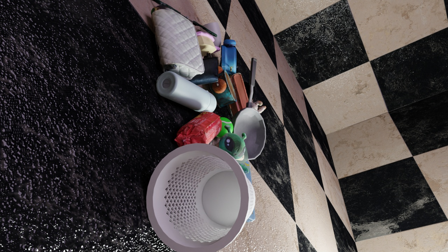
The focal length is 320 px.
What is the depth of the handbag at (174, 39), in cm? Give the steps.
Edges: (171, 9), (185, 78)
Physical span across the view ≈ 19.6 cm
Span in pixels = √((185 - 171)² + (78 - 9)²) = 70 px
Depth = focal length × physical span / span in pixels = 320 × 19.6 / 70 = 89.6 cm
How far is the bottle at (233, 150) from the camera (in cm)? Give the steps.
Edges: (221, 137), (248, 159)
Physical span across the view ≈ 10.5 cm
Span in pixels = √((248 - 221)² + (159 - 137)²) = 35 px
Depth = focal length × physical span / span in pixels = 320 × 10.5 / 35 = 96.0 cm
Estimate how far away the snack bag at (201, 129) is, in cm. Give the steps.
Edges: (178, 145), (219, 116)
Physical span across the view ≈ 13.0 cm
Span in pixels = √((219 - 178)² + (145 - 116)²) = 50 px
Depth = focal length × physical span / span in pixels = 320 × 13.0 / 50 = 83.2 cm
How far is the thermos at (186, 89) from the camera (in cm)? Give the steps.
Edges: (157, 79), (215, 108)
Physical span across the view ≈ 17.4 cm
Span in pixels = √((215 - 157)² + (108 - 79)²) = 65 px
Depth = focal length × physical span / span in pixels = 320 × 17.4 / 65 = 85.7 cm
